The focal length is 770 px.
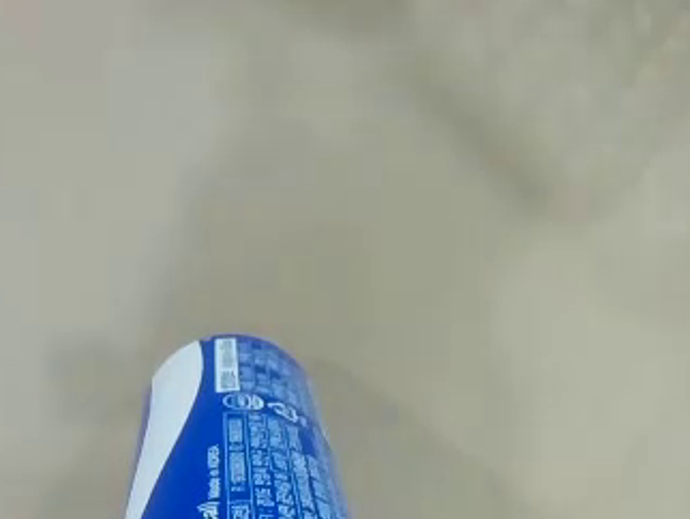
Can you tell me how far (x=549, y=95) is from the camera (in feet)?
0.838

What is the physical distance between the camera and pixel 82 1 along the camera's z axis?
231 millimetres

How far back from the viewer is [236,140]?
0.243m

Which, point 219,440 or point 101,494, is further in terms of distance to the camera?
point 101,494

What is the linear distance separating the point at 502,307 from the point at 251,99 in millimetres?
107

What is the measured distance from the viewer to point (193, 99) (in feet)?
0.786

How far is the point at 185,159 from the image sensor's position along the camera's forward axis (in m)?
0.241

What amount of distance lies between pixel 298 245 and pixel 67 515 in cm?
12.4

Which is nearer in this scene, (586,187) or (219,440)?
(219,440)

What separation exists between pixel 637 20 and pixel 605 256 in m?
0.085

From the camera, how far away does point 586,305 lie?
0.266 m

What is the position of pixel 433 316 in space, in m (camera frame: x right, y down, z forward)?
(0.030, 0.018, 0.258)

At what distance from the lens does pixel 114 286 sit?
24.2 centimetres

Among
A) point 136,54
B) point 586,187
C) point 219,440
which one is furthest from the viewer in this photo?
point 586,187

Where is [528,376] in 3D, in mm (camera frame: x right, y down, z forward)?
(65, 39, 265)

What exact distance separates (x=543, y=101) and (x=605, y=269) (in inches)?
2.41

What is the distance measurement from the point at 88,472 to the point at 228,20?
0.158 meters

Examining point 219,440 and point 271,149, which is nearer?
point 219,440

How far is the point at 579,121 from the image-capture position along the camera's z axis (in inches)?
10.15

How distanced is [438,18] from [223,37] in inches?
2.73

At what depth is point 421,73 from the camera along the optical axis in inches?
9.79

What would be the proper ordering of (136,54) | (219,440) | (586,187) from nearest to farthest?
(219,440) → (136,54) → (586,187)

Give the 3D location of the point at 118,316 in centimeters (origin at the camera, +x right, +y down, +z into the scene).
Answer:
(-7.3, 1.7, 24.3)
